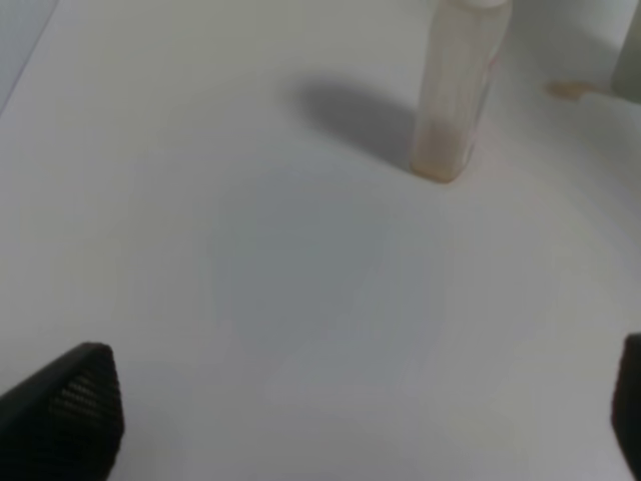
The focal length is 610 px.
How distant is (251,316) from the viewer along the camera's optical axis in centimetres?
36.3

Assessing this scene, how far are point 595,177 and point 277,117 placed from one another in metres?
0.238

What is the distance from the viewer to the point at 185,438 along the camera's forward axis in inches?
12.43

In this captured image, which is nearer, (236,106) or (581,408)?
(581,408)

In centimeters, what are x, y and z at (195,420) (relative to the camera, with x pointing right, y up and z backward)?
(-6.5, -9.6, -32.2)

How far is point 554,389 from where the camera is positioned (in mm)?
331

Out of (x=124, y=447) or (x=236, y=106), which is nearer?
(x=124, y=447)

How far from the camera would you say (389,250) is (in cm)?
39.4

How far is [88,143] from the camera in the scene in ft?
1.523

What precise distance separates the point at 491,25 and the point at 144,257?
0.830ft

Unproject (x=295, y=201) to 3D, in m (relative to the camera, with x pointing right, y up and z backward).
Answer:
(-0.016, 0.024, -0.423)

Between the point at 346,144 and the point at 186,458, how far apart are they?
25.1cm

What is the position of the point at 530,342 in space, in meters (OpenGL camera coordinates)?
(0.120, -0.060, -0.350)

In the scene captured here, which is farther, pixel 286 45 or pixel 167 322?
pixel 286 45

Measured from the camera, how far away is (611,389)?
1.084ft

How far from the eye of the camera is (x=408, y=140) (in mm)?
462

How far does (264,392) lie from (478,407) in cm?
11.4

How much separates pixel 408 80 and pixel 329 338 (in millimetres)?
255

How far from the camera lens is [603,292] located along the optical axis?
371 millimetres

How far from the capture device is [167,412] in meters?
0.325

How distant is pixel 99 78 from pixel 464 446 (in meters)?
0.408
